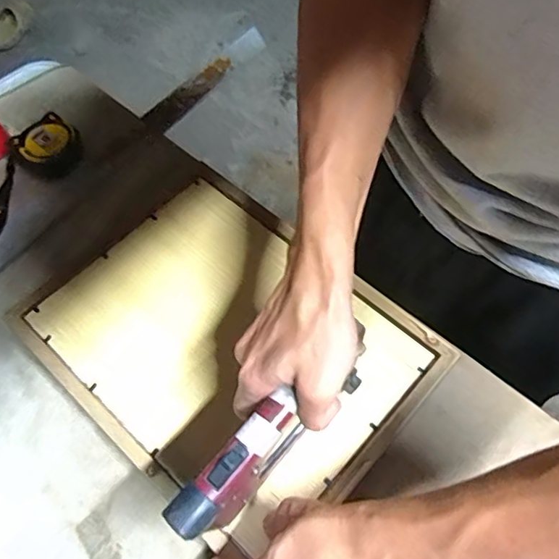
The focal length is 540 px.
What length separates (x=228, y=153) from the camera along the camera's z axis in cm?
164.1

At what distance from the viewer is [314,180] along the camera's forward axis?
319 millimetres

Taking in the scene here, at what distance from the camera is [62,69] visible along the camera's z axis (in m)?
0.691

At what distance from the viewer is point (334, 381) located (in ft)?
1.005

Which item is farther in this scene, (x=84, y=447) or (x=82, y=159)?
(x=82, y=159)

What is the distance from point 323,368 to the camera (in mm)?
306

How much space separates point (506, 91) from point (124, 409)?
37.2 cm

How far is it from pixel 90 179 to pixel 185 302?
7.66 inches

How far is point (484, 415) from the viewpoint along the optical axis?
476 millimetres

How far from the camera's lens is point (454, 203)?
40.2cm

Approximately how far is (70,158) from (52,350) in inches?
9.10

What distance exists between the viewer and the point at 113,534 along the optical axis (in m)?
0.423

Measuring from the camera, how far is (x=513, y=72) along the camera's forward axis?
26.9 centimetres

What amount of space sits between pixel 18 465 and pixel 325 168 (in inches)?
14.03

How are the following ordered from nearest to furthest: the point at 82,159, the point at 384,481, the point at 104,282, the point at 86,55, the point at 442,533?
the point at 442,533 < the point at 384,481 < the point at 104,282 < the point at 82,159 < the point at 86,55

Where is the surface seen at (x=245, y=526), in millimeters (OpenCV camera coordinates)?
(-26, 190, 412)

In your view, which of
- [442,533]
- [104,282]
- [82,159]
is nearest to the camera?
[442,533]

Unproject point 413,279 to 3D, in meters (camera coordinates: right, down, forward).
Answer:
(0.125, 0.000, 0.504)

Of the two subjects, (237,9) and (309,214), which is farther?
(237,9)

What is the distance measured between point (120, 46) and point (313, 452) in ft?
6.368

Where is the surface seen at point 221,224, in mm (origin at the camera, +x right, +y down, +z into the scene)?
(-59, -56, 547)

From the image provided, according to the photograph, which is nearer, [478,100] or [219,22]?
[478,100]

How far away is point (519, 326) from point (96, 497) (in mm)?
385
